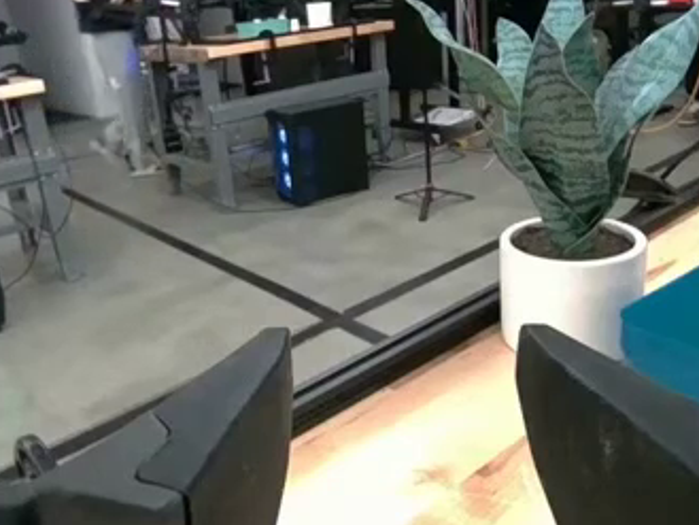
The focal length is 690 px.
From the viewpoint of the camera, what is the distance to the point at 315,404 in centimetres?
42.3

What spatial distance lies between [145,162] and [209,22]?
1.316 m

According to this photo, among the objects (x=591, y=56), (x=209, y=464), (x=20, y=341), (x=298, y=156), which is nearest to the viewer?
(x=209, y=464)

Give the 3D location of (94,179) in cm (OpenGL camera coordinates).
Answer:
(-166.8, 54.4, -448.0)

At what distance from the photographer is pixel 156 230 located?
3.540m

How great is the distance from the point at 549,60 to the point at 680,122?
3.753 metres

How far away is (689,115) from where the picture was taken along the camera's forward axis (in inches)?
145.96

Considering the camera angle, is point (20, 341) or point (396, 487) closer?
point (396, 487)

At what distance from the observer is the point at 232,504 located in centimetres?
7.3

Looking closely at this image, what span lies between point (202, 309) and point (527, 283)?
2253 millimetres

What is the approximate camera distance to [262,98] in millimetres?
3589

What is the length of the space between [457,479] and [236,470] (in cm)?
31.0

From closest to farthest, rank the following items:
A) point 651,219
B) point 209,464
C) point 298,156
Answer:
point 209,464
point 651,219
point 298,156

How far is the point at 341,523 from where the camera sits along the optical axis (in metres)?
0.340

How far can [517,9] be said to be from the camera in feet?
14.934

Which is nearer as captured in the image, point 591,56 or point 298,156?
point 591,56

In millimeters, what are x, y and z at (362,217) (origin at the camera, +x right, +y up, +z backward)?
(63, 222, -3404)

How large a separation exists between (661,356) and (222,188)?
3.401 meters

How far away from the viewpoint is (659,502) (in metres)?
0.068

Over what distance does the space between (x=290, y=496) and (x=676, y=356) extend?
219 mm

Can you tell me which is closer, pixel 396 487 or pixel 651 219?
pixel 396 487

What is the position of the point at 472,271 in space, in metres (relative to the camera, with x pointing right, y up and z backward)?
(0.478, -0.031, -2.679)

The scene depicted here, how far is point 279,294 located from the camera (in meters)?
2.658
